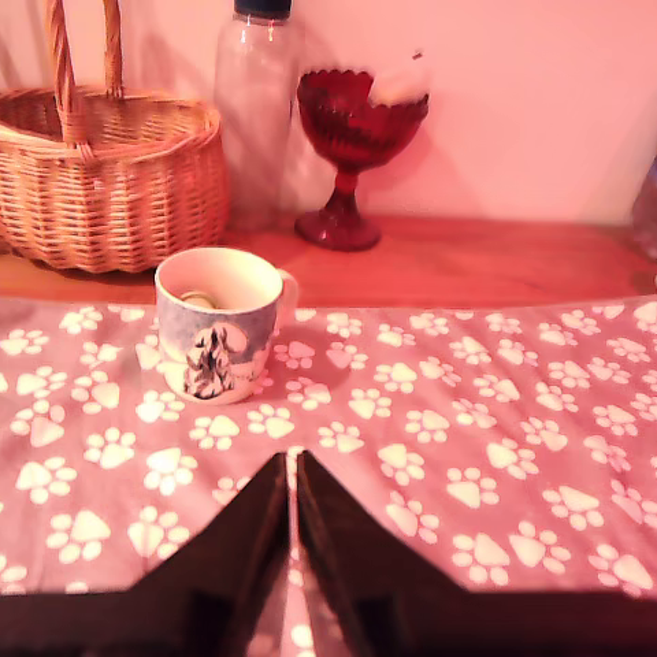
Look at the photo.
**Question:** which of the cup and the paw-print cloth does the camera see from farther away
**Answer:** The paw-print cloth

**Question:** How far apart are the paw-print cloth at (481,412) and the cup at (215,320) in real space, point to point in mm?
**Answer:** 205mm

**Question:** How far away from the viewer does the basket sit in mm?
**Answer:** 468mm

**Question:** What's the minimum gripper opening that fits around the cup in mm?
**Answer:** 84mm

